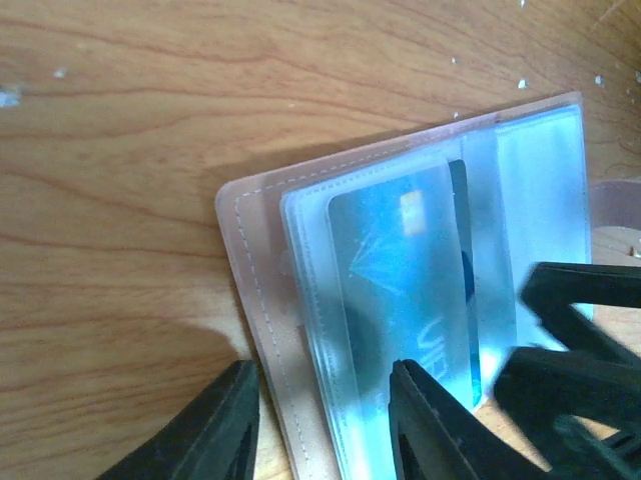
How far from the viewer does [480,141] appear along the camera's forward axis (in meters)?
0.12

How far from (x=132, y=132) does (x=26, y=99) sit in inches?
0.68

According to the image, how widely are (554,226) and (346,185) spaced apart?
0.10 meters

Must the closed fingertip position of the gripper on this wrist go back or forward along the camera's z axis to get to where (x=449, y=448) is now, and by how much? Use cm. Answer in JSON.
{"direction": "back", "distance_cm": 3.6}

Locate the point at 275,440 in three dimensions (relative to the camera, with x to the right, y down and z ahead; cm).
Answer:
(-1.1, 5.3, 10.3)

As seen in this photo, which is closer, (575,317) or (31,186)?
(31,186)

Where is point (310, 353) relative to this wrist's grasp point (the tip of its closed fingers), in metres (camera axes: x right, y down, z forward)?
(-0.003, -0.007, 0.002)

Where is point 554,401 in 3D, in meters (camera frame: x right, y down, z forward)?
(0.048, 0.033, 0.079)

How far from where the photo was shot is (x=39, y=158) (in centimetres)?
7.0

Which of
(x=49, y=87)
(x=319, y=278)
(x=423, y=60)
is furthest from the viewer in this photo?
(x=423, y=60)

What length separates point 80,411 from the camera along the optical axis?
0.08m

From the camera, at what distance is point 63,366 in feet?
0.25

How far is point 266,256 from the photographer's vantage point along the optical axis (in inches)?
3.61

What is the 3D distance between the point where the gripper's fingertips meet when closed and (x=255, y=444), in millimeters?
23

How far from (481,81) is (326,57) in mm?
62

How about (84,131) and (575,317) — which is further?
(575,317)

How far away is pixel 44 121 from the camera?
69mm

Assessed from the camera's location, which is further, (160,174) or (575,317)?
(575,317)

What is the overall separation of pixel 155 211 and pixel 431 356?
8.6 centimetres

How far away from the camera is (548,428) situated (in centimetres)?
8.1

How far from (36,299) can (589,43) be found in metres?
0.21

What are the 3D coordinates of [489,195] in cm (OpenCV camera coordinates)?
(5.6, -1.5, 12.6)

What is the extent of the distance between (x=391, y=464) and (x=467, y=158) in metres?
0.09

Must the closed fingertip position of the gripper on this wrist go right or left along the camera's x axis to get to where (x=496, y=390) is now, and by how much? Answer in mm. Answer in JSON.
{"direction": "right", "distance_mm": 39}

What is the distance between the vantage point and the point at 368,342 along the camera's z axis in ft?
0.33

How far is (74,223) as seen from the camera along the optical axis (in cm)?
7.4

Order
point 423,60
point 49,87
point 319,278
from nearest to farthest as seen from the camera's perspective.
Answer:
1. point 49,87
2. point 319,278
3. point 423,60
